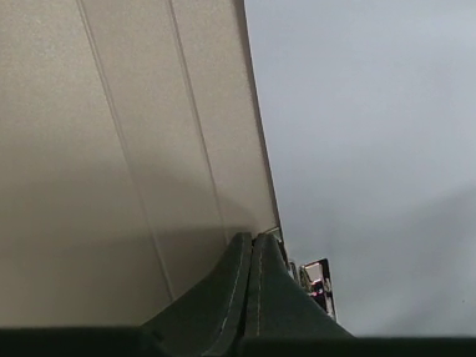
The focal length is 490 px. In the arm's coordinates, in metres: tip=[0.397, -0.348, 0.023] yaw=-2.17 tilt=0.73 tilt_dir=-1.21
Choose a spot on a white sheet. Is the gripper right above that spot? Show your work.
White sheet: at (461, 36)
Going straight down, the gripper lands at: (251, 242)
Error right in the image ≈ 0.078 m
Error up in the image ≈ 0.061 m
Image right, in the arm's axes = (cos(yaw), sin(yaw)) = (cos(-2.17), sin(-2.17)) = (-0.564, -0.826)
Image up, in the arm's axes = (-sin(yaw), cos(yaw)) = (0.826, -0.564)
Move = error right × image right + error up × image up = 0.078 × (-0.564, -0.826) + 0.061 × (0.826, -0.564) = (0.006, -0.099) m
Target = tip + move = (0.397, -0.348) + (0.006, -0.099) = (0.403, -0.447) m
Distance to move = √(0.006² + (-0.099)²) = 0.099 m
Lined up (within 0.02 m)? 0.099 ≥ 0.02, so no
